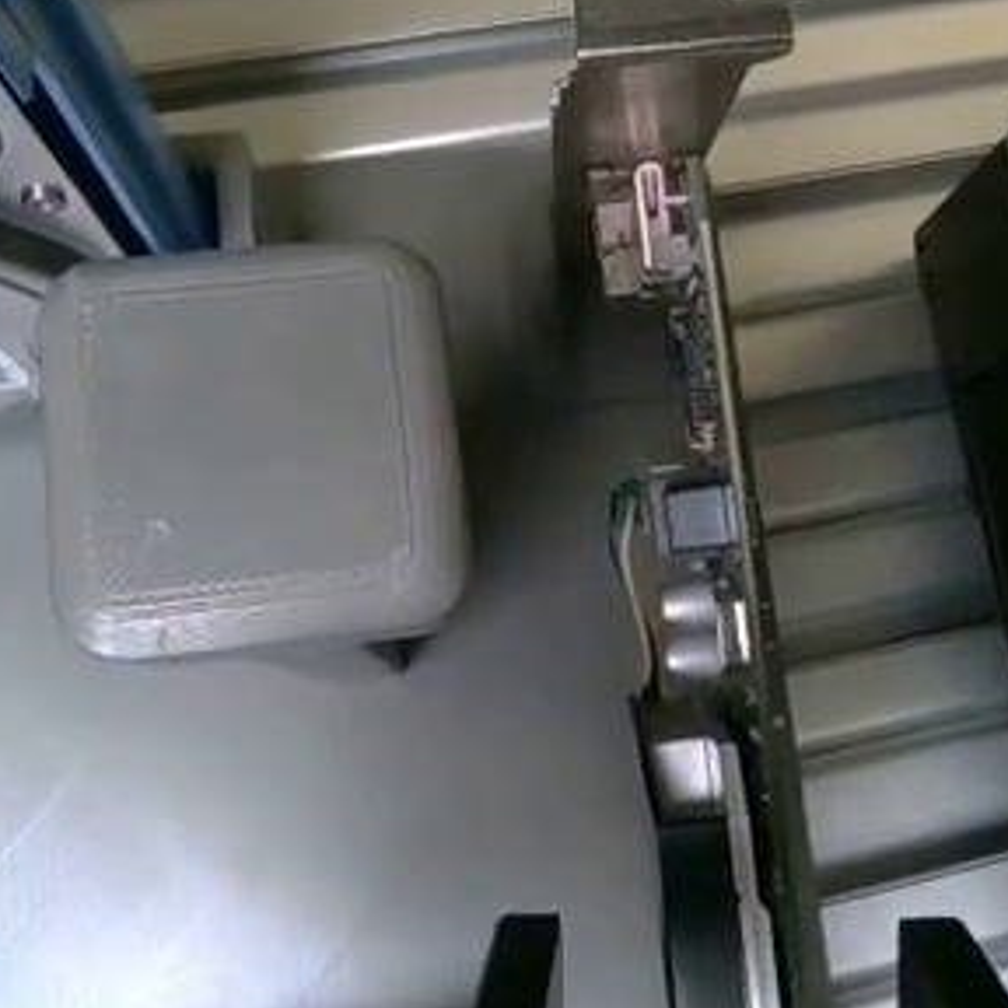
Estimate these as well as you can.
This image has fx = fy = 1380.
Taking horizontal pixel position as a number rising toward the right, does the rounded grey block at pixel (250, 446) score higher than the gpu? No.
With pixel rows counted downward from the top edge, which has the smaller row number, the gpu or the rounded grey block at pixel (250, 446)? The rounded grey block.
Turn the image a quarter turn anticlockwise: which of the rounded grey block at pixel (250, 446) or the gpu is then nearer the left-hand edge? The rounded grey block.
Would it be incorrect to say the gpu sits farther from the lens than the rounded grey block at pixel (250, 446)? No.
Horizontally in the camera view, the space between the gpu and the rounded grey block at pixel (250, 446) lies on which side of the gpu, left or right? Left.
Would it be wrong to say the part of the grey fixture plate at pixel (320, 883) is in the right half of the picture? Yes.
